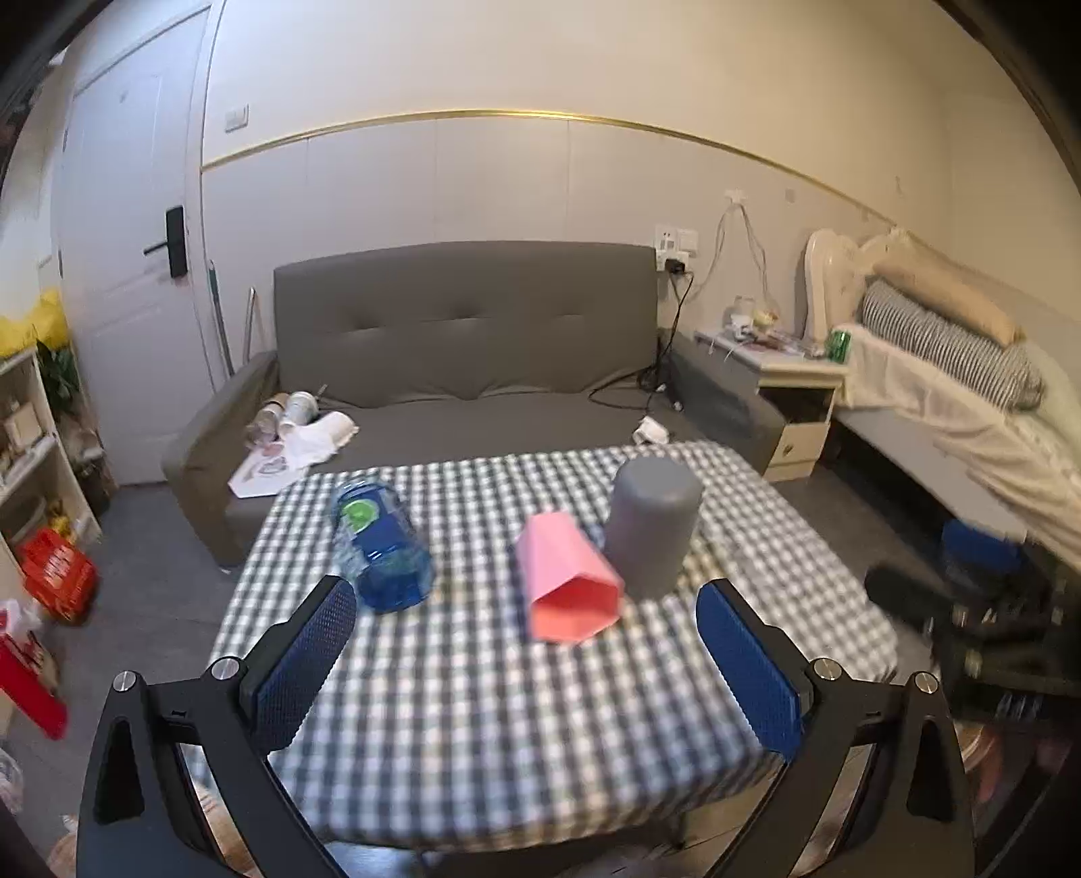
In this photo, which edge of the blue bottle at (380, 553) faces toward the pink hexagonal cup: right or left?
right

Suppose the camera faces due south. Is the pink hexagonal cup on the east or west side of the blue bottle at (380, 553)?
west

